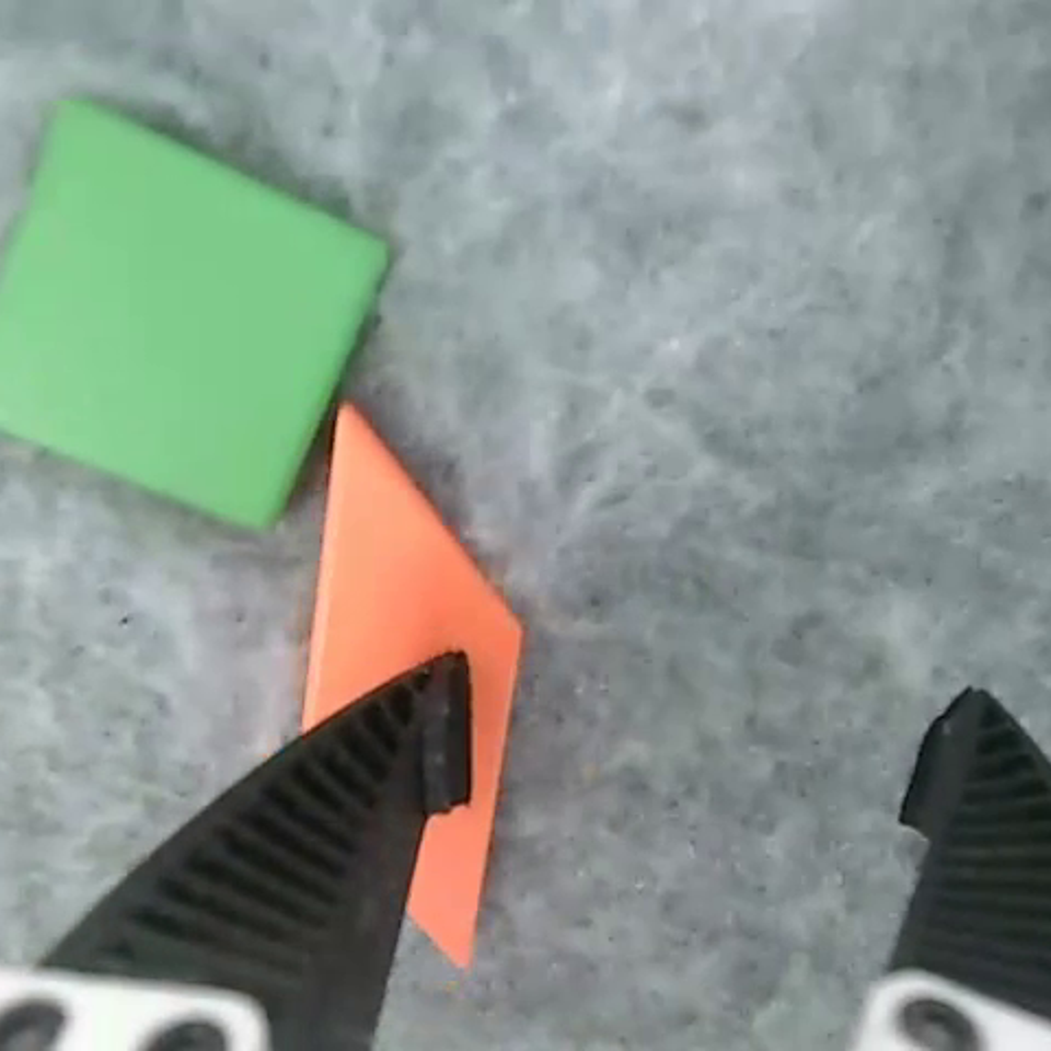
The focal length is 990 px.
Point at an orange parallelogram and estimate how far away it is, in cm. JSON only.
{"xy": [403, 592], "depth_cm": 12.4}
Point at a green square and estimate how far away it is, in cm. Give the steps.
Location: (174, 327)
Edges: (103, 470), (230, 169)
Apparent size = sqrt((230 - 103)**2 + (470 - 169)**2) = 327 px
Real size ~ 3.6 cm
Depth = focal length * real size / apparent size = 990 * 3.6 / 327 = 10.9 cm
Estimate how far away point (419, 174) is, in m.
0.115
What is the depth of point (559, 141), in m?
0.115
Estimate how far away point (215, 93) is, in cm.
11.0
